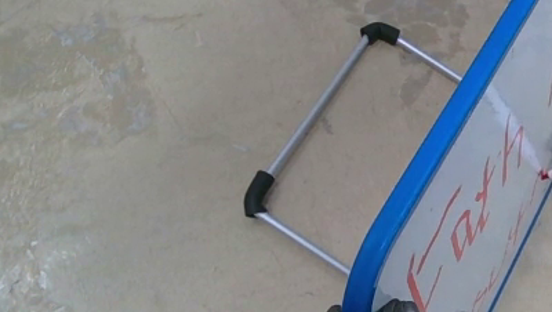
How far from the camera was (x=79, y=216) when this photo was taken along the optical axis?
1.087 ft

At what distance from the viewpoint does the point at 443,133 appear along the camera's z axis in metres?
0.130

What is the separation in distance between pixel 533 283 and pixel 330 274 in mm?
125

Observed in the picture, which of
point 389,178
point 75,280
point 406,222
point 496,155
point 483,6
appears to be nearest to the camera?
point 406,222

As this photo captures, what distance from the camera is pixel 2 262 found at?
1.050ft

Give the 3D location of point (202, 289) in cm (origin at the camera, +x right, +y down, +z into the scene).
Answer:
(-3.7, 7.0, 32.0)

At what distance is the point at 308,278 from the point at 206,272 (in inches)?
2.12

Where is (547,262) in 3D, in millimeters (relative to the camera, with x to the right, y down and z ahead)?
(166, 65, 338)

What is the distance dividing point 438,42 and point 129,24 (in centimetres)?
19.0

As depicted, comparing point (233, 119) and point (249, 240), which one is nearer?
point (249, 240)

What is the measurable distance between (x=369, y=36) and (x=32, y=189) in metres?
0.211

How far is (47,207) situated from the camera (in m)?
0.332

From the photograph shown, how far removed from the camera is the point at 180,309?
31.5 centimetres

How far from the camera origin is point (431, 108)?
372 millimetres

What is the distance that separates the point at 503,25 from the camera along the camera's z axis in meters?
0.144

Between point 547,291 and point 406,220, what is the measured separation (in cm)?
25.7

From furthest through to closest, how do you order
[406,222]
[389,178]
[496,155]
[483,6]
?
[483,6]
[389,178]
[496,155]
[406,222]

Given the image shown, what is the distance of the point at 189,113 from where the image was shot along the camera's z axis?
0.358m

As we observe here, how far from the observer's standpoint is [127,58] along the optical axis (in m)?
0.368

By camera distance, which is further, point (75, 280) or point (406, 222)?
point (75, 280)

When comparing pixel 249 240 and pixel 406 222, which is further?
pixel 249 240

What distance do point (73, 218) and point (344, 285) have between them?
144mm

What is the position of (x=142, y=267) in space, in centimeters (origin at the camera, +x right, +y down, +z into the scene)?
(-6.7, 5.8, 32.3)
